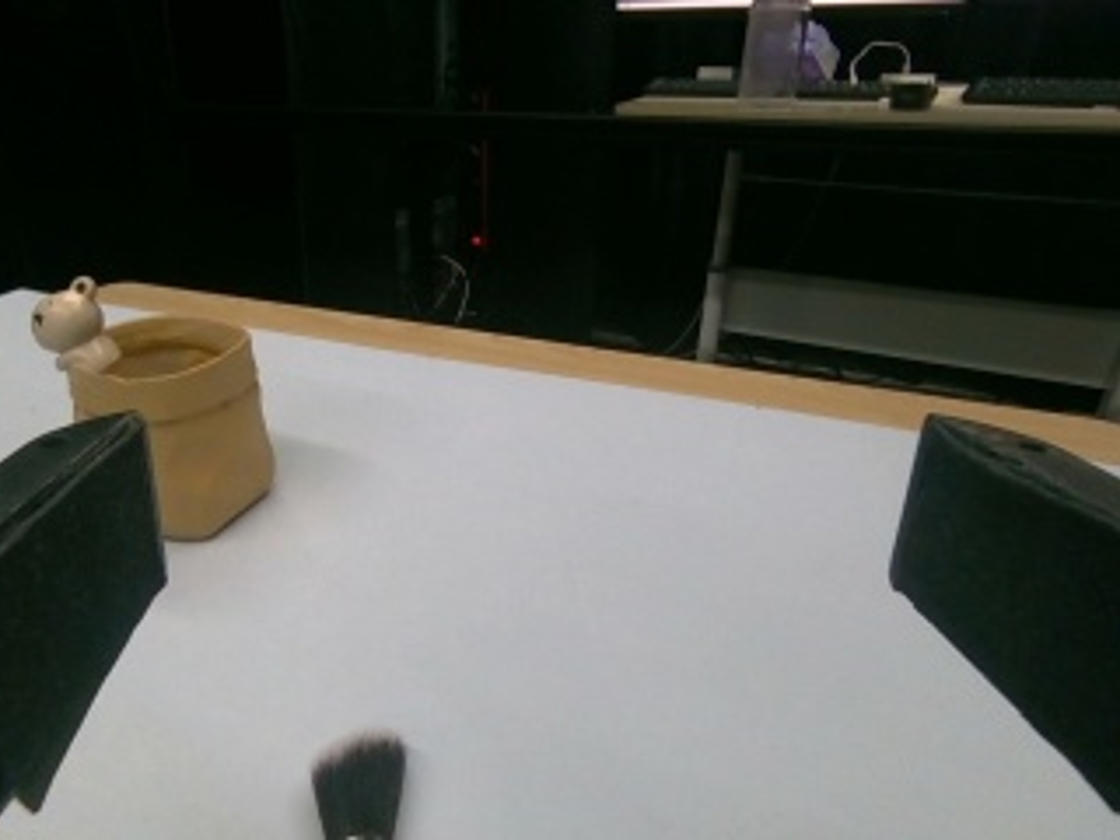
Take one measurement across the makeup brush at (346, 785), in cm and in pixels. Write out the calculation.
True size ≈ 2.4 cm
Endpoints: (313, 785), (400, 785)
Apparent size = 400 - 313 = 87 px
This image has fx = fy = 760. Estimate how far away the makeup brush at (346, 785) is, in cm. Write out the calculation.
Distance = focal length × true size / apparent size = 760 × 2.4 / 87 = 21.0 cm
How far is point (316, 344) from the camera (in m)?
0.519
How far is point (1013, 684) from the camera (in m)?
0.075
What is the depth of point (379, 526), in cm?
32.9
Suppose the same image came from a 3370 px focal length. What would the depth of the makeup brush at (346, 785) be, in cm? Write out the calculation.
Distance = focal length × true size / apparent size = 3370 × 2.4 / 87 = 93.0 cm
